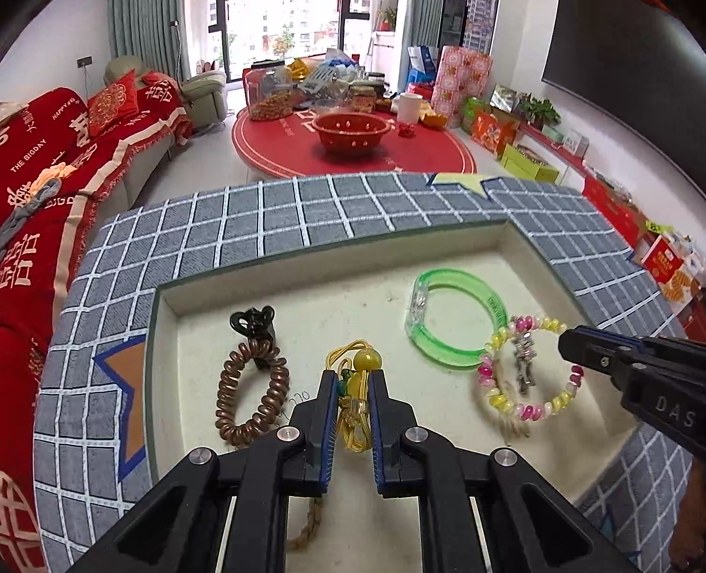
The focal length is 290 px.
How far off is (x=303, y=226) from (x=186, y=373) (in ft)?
0.525

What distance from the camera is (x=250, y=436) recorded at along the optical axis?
124 mm

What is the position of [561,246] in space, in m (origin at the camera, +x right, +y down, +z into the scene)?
(0.244, -0.052, 0.271)

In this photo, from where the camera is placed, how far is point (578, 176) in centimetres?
128.0

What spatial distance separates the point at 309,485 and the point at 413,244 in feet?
0.598

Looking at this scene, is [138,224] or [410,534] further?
[138,224]

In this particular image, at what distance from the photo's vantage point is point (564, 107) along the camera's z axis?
1.399 meters

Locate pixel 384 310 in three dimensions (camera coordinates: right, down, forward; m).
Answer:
(0.022, 0.016, 0.195)

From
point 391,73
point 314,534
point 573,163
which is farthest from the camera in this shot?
point 391,73

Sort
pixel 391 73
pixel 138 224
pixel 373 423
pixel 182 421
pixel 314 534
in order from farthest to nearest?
pixel 391 73 → pixel 138 224 → pixel 182 421 → pixel 314 534 → pixel 373 423

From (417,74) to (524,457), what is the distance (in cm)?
316.6

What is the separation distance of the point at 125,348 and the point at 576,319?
1.141 feet

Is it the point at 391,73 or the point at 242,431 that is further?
the point at 391,73

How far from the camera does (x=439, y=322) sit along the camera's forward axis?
0.626 feet

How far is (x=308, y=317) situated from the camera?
189 millimetres

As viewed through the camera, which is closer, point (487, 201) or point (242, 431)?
point (242, 431)

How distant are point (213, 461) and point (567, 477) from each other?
0.202 m

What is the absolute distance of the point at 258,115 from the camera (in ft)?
2.656

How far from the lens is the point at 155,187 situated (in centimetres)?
135.9

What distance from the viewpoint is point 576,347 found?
0.124m

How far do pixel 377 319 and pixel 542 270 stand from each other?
14.6cm

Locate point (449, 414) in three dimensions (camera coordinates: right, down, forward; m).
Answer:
(0.057, 0.074, 0.149)

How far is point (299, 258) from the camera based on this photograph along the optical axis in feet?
0.613
